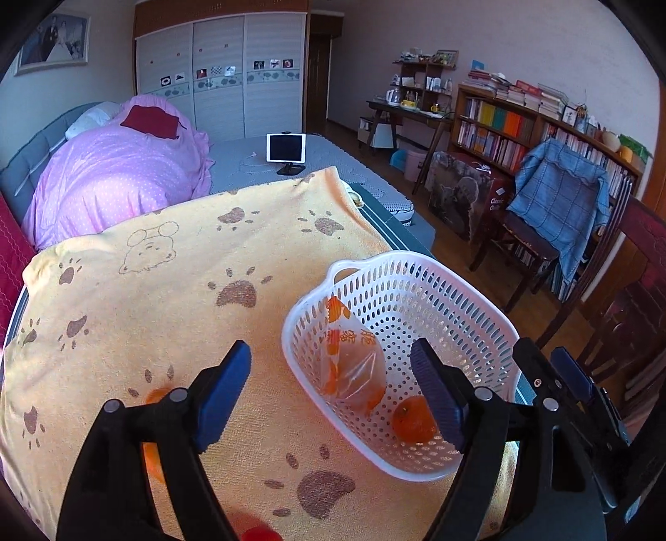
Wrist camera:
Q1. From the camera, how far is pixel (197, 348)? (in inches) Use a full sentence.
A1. In camera coordinates, pixel (197, 348) has a depth of 8.6 inches.

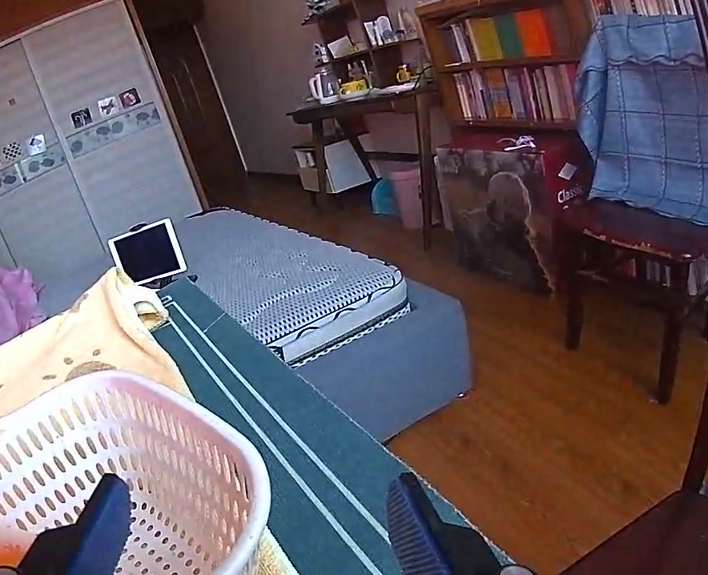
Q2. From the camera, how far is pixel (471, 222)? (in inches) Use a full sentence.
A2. In camera coordinates, pixel (471, 222) has a depth of 75.7 inches.

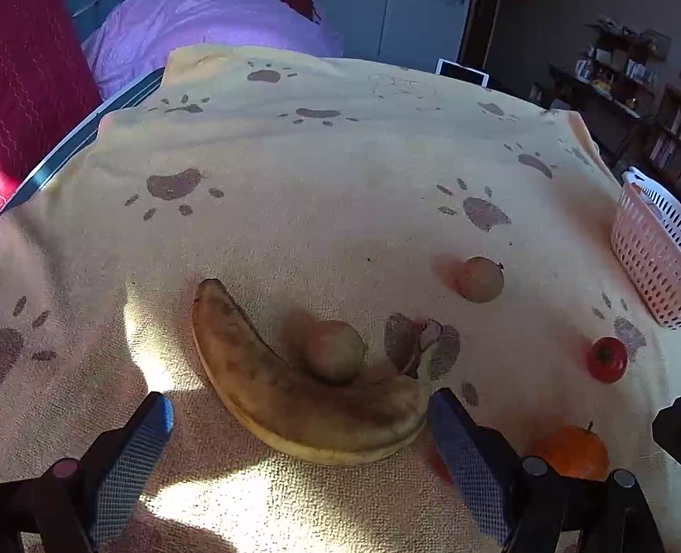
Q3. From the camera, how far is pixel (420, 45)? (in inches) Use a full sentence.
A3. In camera coordinates, pixel (420, 45) has a depth of 120.8 inches.

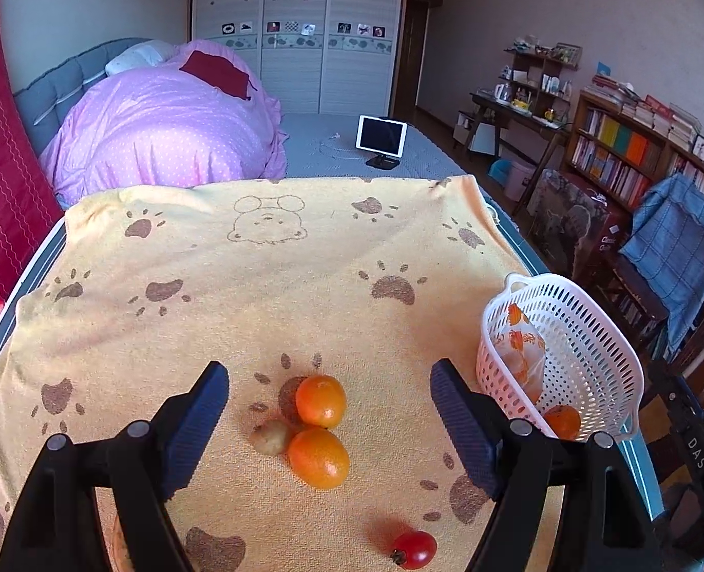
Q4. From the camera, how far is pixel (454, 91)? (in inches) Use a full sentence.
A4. In camera coordinates, pixel (454, 91) has a depth of 139.1 inches.

